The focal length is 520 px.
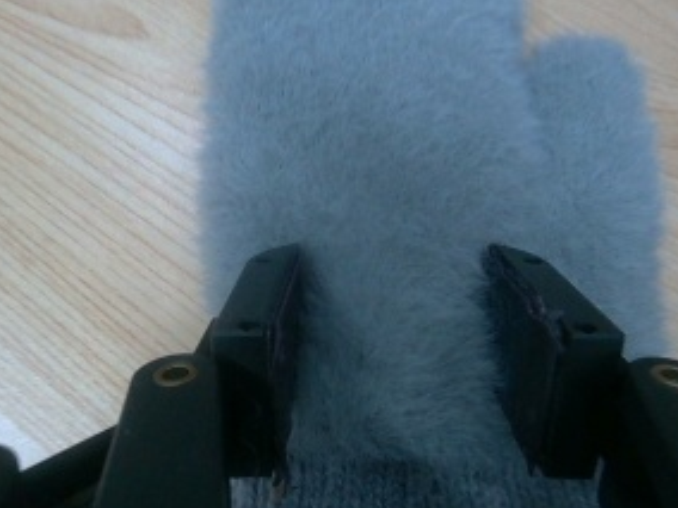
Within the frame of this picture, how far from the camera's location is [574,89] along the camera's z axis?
0.14 meters

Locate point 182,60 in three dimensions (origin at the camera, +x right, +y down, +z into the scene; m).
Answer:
(-0.043, -0.054, 0.145)

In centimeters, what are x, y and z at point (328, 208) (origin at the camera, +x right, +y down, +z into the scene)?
(-0.2, -1.0, 11.8)

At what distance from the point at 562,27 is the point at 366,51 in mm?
64

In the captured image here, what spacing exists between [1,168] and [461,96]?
11.9cm

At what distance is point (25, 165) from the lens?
0.425 feet

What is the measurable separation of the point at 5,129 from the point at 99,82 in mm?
26

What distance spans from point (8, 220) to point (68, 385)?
1.73 inches

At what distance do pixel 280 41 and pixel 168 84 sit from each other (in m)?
0.03

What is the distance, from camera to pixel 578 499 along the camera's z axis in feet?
0.29

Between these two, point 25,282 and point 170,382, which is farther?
point 25,282

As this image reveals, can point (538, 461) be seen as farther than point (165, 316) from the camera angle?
No

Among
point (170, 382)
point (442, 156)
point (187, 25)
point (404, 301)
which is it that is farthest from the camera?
point (187, 25)

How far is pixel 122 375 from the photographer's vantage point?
11.2 cm

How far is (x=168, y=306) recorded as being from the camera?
0.12 metres

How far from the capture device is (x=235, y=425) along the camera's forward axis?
7.4cm

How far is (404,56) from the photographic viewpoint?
14.4 cm

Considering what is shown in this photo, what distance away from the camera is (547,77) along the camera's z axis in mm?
147

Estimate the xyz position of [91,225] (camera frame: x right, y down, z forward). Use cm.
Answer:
(-6.0, -0.7, 12.5)

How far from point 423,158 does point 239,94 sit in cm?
4.9

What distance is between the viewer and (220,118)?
0.426ft

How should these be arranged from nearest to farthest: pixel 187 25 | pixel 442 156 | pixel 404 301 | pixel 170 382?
pixel 170 382 < pixel 404 301 < pixel 442 156 < pixel 187 25

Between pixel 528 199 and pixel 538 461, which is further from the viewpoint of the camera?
pixel 528 199
